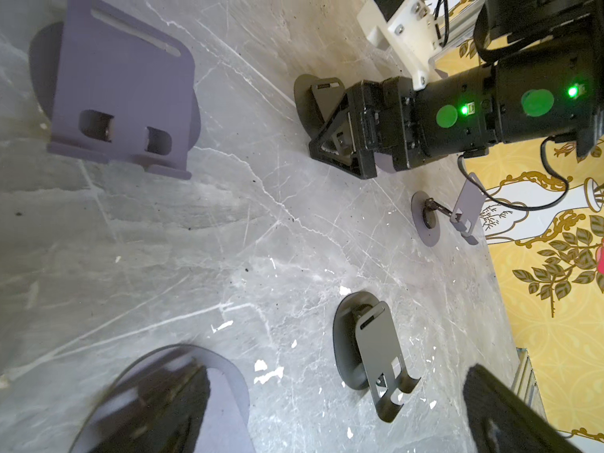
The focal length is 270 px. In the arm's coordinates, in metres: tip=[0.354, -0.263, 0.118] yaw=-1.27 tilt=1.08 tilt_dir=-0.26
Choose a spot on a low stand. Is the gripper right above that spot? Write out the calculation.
Low stand: at (371, 366)
Going straight down, the gripper lands at: (214, 363)
Offset right in the image ≈ 0.132 m
Offset up in the image ≈ -0.007 m
Image right, in the arm's axes = (cos(yaw), sin(yaw)) = (cos(-1.27), sin(-1.27)) = (0.296, -0.955)
Image up, in the arm's axes = (-sin(yaw), cos(yaw)) = (0.955, 0.296)
Move = offset right × image right + offset up × image up = 0.132 × (0.296, -0.955) + (-0.007) × (0.955, 0.296) = (0.032, -0.128) m
New position = tip + move = (0.354, -0.263) + (0.032, -0.128) = (0.386, -0.391) m
Distance to move = √(0.032² + (-0.128)²) = 0.132 m
Lined up (within 0.02 m)? 0.132 ≥ 0.02, so no
